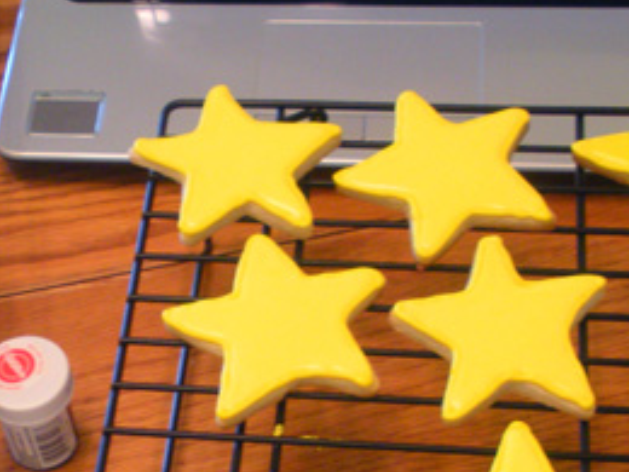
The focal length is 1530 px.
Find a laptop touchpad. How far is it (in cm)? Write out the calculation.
Position in the image: (371, 61)
Edge pixels: (257, 61), (482, 61)
Size in pixels = 482 − 257 = 225 px
True size ≈ 9.2 cm
Distance from the camera = focal length × true size / size in pixels = 1530 × 9.2 / 225 = 62.6 cm
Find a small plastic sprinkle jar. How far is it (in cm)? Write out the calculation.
Position in the image: (30, 400)
Edge pixels: (13, 337), (49, 468)
Size in pixels = √((49 − 13)² + (468 − 337)²) = 136 px
True size ≈ 4.8 cm
Distance from the camera = focal length × true size / size in pixels = 1530 × 4.8 / 136 = 54.0 cm
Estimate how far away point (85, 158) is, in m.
0.615
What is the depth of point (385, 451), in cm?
54.3
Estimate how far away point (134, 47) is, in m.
0.636
